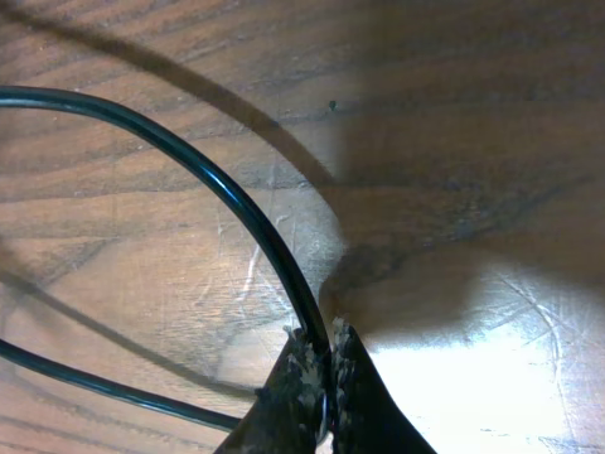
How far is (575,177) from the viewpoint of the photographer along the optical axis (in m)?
0.072

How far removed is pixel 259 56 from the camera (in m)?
0.084

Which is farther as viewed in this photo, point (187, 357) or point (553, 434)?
point (187, 357)

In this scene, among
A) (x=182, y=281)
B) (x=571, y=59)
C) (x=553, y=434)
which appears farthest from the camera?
(x=182, y=281)

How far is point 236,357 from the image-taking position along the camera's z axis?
0.116 meters

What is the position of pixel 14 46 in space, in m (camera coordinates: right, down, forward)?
(-0.073, -0.046, 0.104)

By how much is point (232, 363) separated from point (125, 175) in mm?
59

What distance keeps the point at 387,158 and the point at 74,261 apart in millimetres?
99

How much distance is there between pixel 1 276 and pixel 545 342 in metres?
0.163

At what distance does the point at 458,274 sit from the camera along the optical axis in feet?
0.280

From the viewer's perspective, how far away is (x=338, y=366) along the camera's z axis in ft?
0.247

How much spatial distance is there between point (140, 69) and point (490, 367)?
0.343ft

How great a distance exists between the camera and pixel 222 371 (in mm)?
120

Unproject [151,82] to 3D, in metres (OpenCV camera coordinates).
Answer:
(-0.035, -0.033, 0.095)

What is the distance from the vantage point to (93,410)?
149mm

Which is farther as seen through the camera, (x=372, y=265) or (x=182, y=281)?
(x=182, y=281)

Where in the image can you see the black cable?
[267, 237]

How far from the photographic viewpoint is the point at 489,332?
88mm
